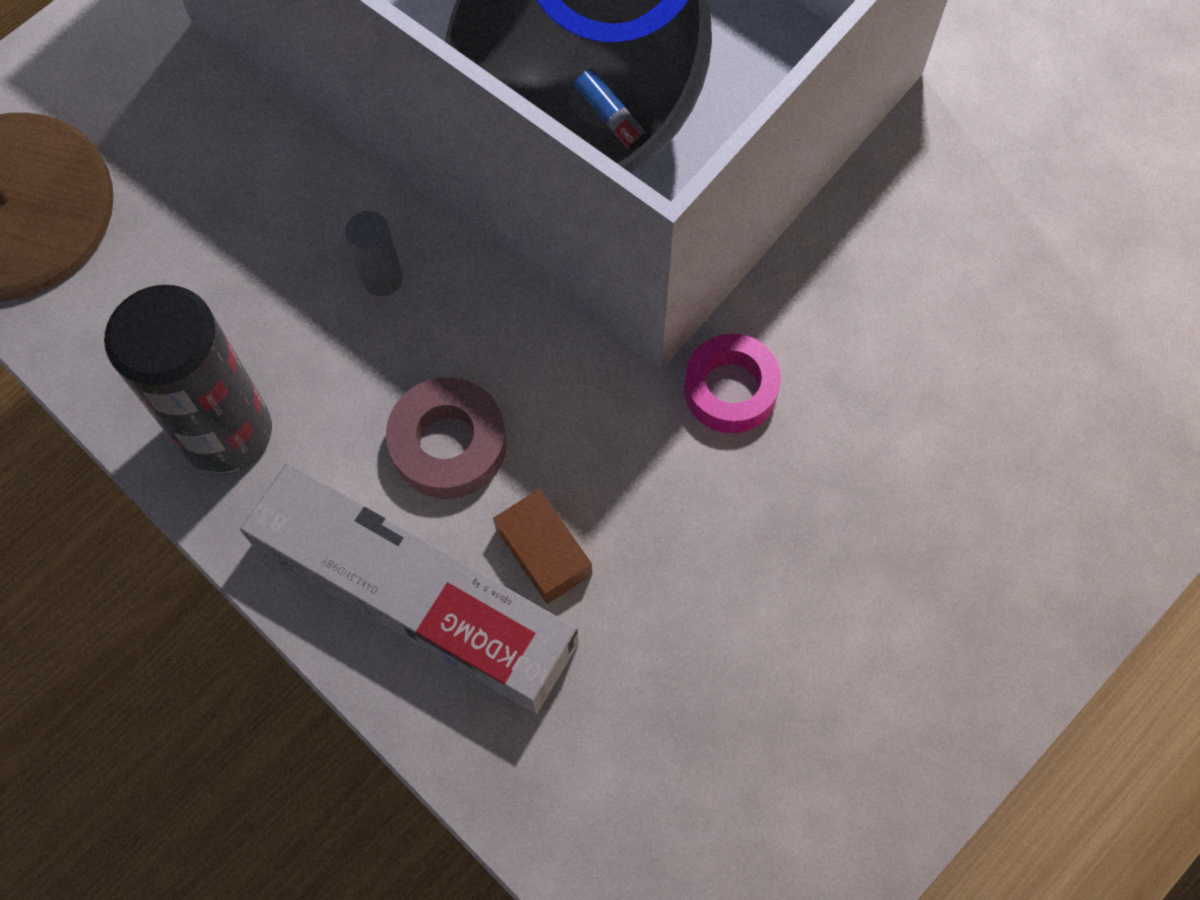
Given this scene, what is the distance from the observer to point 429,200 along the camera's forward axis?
868 millimetres

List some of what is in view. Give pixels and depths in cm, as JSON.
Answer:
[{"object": "block", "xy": [543, 546], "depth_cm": 76.8}, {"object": "cylinder", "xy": [374, 253], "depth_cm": 79.8}]

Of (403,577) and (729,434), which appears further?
(729,434)

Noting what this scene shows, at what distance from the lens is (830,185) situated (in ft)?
2.85

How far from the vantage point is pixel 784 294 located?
2.771 feet

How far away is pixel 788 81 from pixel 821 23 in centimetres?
23.6

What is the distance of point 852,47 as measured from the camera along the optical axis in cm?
73.0

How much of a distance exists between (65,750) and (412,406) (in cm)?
88.7

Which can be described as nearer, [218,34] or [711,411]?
[711,411]

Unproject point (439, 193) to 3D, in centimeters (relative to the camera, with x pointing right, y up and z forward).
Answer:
(-9.4, 15.1, 85.0)

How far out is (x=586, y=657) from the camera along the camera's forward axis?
770 millimetres

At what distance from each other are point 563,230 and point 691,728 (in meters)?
0.27

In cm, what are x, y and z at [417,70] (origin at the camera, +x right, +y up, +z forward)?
(-9.3, 19.2, 73.3)

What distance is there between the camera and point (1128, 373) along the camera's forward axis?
825 millimetres

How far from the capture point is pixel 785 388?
82.4 cm

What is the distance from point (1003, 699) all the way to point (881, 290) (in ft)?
0.80

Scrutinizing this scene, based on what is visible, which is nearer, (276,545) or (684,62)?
(276,545)

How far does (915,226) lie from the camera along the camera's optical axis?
2.821 ft
